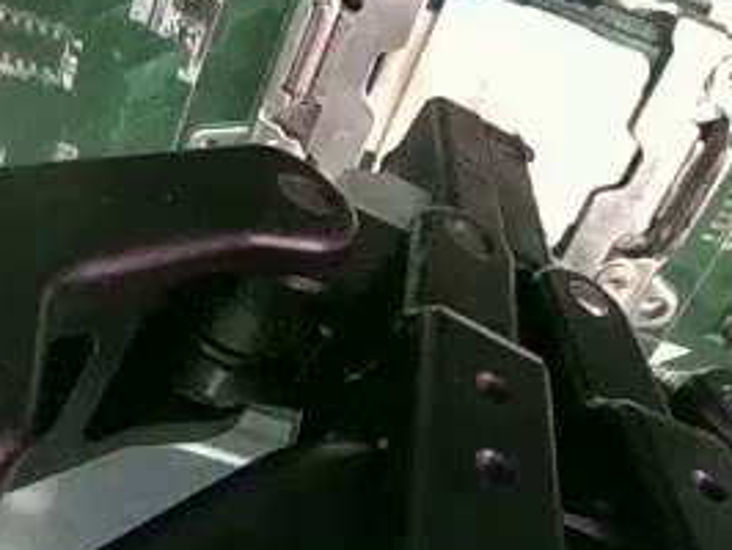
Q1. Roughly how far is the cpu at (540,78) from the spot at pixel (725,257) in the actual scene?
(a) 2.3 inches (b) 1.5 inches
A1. (a)

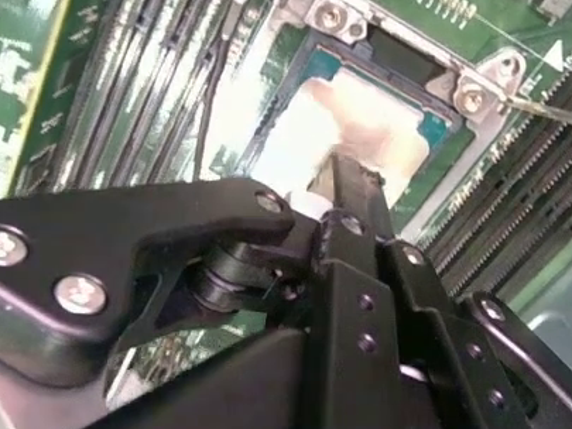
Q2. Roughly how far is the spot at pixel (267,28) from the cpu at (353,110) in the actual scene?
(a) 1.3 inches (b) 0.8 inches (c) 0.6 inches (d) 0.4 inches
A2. (a)

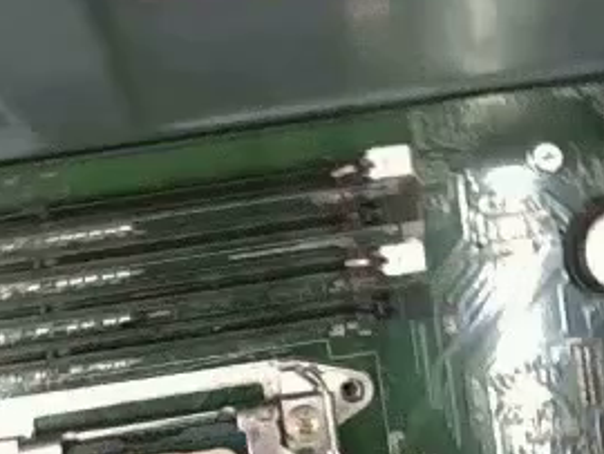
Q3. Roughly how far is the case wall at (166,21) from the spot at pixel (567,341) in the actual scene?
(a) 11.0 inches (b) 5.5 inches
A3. (b)

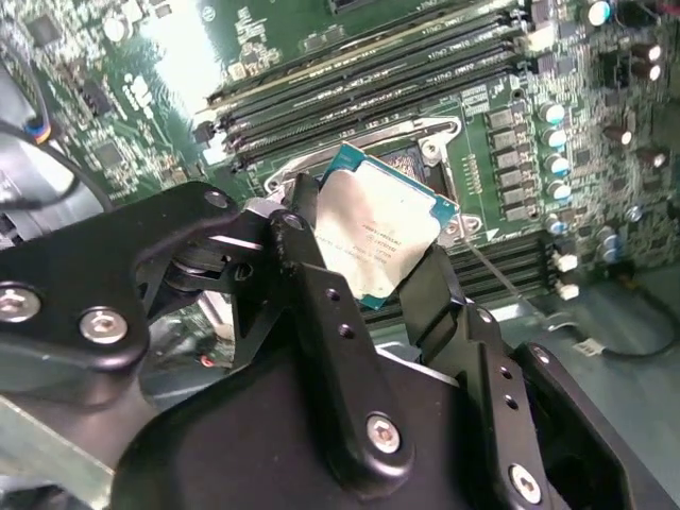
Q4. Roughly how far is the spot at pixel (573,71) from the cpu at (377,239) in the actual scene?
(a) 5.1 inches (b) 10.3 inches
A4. (a)

